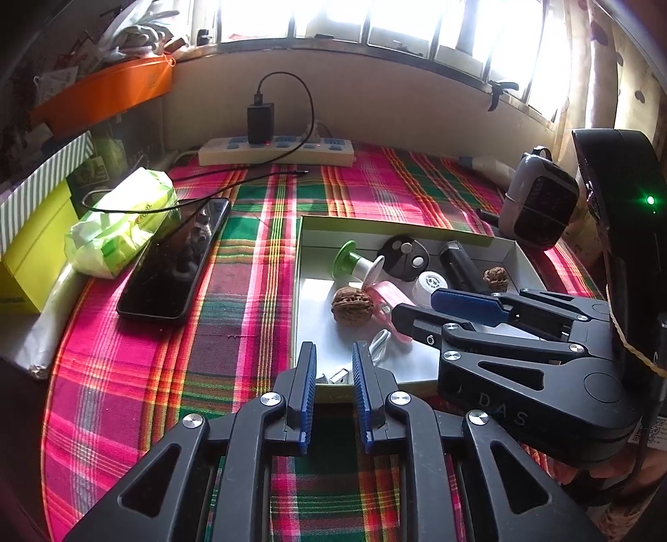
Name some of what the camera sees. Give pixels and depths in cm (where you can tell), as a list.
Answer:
- yellow-green carton (33,246)
- black charger (261,123): 32.9 cm
- white cable (382,342)
- power strip (275,150): 34.6 cm
- black phone (175,267): 19.5 cm
- green tissue pack (121,221): 18.1 cm

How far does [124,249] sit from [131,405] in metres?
0.142

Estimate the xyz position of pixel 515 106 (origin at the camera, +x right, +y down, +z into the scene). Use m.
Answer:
(0.435, -0.422, 0.381)

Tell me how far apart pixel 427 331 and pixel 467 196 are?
1.168ft

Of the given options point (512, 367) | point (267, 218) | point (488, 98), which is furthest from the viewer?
point (488, 98)

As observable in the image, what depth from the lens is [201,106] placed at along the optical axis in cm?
36.0

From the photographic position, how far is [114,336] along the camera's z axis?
0.149 m

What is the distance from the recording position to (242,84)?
13.70 inches

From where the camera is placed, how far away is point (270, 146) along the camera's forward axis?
35.0 centimetres

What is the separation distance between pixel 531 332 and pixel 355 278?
133 millimetres

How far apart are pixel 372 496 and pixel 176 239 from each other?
0.879 feet

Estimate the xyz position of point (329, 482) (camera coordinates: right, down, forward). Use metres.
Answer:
(-0.002, 0.114, 0.115)

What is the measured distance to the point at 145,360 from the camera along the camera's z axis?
0.145 m

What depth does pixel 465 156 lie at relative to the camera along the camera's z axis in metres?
0.459

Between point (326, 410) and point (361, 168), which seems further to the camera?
point (361, 168)

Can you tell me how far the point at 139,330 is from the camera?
0.518 feet

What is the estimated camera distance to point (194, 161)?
0.359 metres

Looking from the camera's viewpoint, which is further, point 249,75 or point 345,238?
point 249,75
